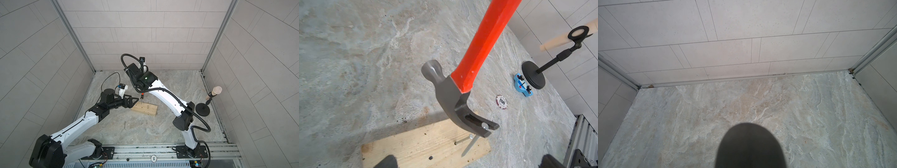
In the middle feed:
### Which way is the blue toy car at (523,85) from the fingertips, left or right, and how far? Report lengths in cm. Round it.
17 cm to the right.

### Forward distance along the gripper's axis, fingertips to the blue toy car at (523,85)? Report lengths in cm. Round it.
35 cm.

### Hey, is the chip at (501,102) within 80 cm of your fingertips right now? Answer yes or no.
Yes.

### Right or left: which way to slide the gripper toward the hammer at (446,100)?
Left.

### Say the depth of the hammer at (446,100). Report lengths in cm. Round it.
16 cm.

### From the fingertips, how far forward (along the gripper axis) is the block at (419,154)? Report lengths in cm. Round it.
8 cm.

